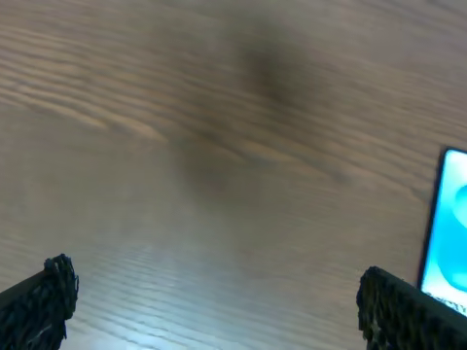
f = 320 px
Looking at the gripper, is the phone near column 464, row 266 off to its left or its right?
Right.
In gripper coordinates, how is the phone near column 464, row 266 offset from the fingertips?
Right by 22.7 centimetres, down by 12.9 centimetres and forward by 15.1 centimetres.
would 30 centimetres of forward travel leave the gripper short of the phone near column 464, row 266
No.
